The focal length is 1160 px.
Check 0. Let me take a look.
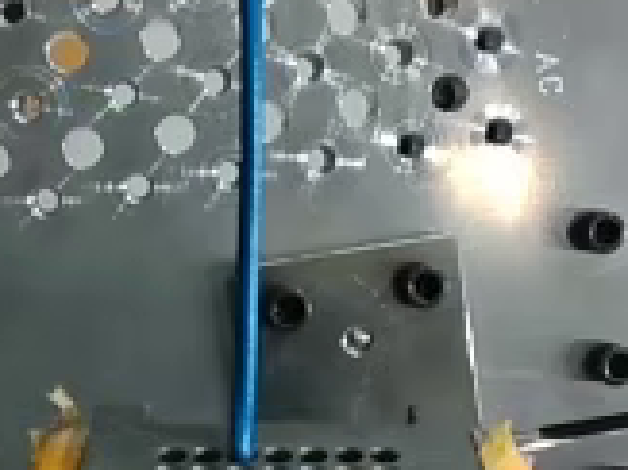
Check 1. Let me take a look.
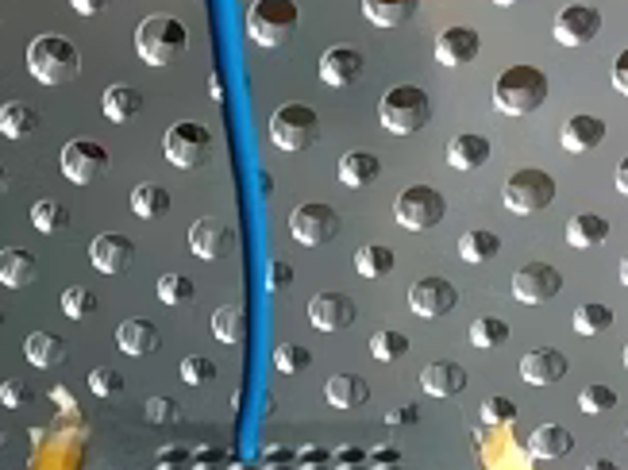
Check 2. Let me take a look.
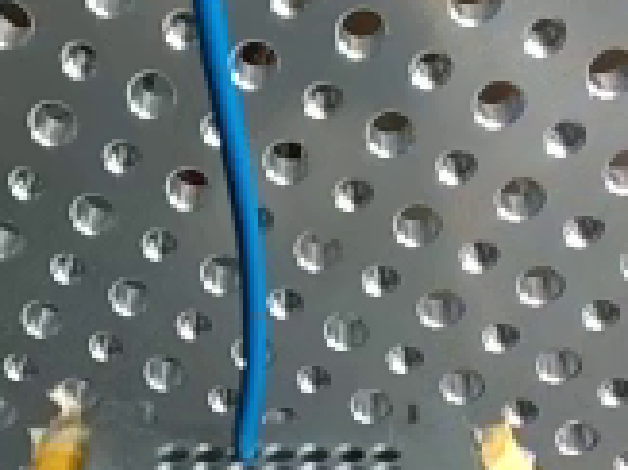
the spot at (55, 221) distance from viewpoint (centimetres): 22.8
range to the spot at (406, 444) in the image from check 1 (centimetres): 12.3
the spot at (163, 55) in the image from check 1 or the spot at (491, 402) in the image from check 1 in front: spot at (163, 55) in the image from check 1
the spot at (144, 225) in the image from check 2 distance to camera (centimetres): 22.8
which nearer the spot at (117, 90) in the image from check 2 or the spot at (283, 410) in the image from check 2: spot at (117, 90) in the image from check 2
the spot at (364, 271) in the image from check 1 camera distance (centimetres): 22.8
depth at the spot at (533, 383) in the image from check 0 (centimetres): 26.4
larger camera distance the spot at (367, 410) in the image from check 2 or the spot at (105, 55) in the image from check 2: spot at (367, 410) in the image from check 2
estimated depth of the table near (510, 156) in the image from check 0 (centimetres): 25.9
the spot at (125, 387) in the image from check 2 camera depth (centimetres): 24.7
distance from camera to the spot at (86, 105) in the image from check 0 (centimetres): 24.4
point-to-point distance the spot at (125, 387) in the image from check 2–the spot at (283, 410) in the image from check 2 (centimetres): 3.5
